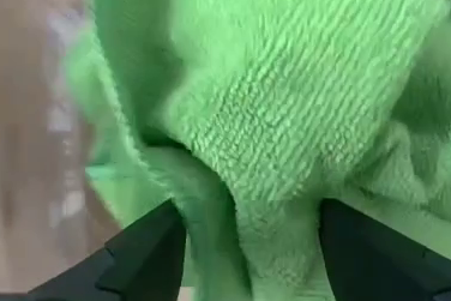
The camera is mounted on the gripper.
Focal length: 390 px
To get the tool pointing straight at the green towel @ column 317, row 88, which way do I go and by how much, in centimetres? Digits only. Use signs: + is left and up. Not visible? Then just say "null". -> (-1.2, +3.8)
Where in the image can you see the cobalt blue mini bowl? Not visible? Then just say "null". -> null
